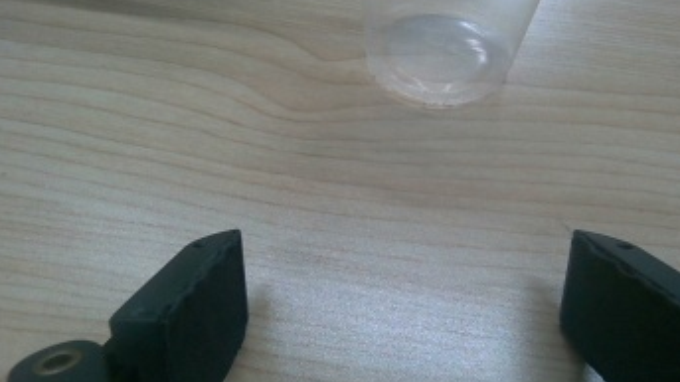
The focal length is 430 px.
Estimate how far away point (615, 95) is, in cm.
14.0
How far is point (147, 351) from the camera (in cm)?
6.1
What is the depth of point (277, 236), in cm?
11.5
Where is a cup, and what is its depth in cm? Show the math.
Pixel: (441, 38)
Endpoints: (366, 50), (516, 50)
Apparent size = 516 - 366 = 150 px
Physical size: about 5.0 cm
Depth = focal length * physical size / apparent size = 430 * 5.0 / 150 = 14.3 cm
